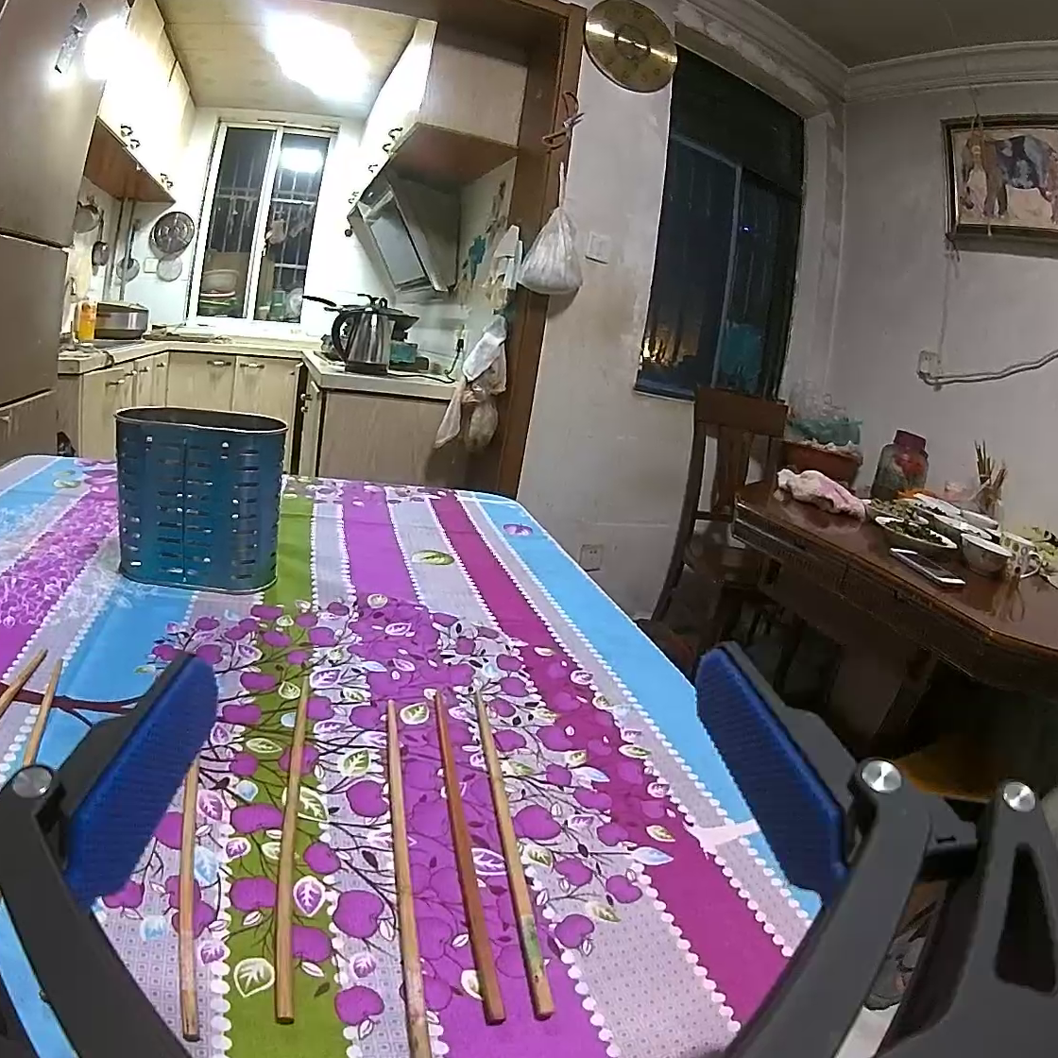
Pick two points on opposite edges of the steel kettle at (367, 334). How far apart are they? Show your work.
Real span ≈ 21.2 cm
Edges: (331, 330), (391, 338)
Span in the image = √((391 − 331)² + (338 − 330)²) = 61 px
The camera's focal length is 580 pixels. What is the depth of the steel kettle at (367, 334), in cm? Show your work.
Distance from the camera = focal length × real span ÷ span in the image = 580 × 21.2 ÷ 61 = 201.6 cm
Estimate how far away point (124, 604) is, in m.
0.41
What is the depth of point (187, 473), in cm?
43.1
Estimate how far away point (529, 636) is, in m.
0.48
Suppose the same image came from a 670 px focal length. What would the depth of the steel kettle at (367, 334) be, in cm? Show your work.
Distance from the camera = focal length × real span ÷ span in the image = 670 × 21.2 ÷ 61 = 232.9 cm
